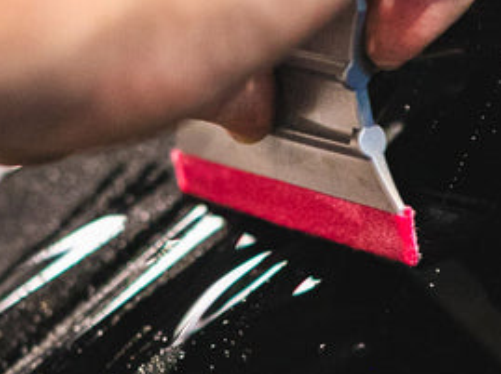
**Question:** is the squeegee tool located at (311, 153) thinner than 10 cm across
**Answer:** yes

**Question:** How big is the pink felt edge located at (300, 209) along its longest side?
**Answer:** about 9.4 cm

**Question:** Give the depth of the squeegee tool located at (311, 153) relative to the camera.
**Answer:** about 66.6 cm

